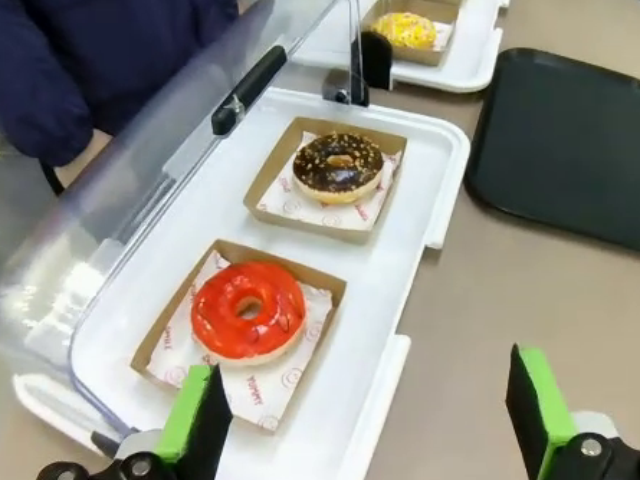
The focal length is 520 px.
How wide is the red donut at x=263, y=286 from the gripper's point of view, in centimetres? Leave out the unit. 9.3
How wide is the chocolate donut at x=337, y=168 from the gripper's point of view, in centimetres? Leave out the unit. 9.1
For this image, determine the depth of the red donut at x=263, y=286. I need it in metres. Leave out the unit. 0.427
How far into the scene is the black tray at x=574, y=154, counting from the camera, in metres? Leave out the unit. 0.582
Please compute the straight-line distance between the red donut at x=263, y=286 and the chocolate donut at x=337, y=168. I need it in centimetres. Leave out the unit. 16.1
